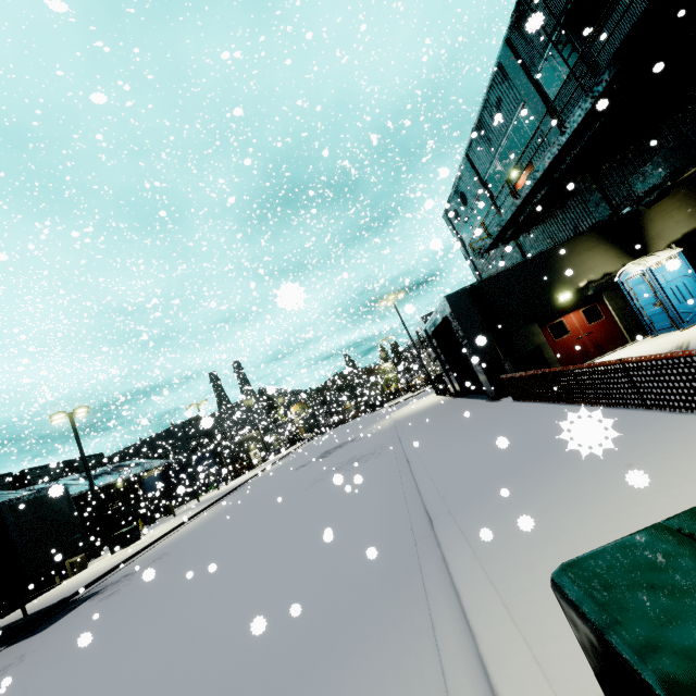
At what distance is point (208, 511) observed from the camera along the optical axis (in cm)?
2458

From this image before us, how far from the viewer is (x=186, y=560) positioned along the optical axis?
12.5m

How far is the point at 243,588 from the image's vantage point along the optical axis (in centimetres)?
742

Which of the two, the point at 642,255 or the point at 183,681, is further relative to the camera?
the point at 642,255

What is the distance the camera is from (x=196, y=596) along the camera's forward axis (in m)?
8.26

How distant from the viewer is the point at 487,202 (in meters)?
24.3

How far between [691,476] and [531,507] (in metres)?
1.77

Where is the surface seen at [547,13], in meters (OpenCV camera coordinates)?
(8.04, -13.48, 14.02)

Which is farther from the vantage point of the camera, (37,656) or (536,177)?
(536,177)

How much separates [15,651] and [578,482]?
647 inches

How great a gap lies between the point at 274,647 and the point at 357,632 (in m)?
1.38

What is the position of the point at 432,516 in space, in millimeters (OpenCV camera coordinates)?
(1444, 2878, 5961)

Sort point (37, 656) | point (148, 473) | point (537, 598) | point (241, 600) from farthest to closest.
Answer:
point (148, 473) → point (37, 656) → point (241, 600) → point (537, 598)

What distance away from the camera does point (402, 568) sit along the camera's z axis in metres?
5.30

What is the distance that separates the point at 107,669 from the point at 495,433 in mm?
9784

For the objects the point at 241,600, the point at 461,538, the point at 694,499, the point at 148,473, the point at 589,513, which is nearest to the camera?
the point at 694,499

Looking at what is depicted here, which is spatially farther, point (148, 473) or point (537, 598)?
point (148, 473)

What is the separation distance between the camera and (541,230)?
804 inches

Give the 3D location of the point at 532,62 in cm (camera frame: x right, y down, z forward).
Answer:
(836, -1295, 1578)

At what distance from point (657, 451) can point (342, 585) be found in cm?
503

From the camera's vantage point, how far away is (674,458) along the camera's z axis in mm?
4402

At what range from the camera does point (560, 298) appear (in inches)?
580

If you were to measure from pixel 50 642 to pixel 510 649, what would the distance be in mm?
13693
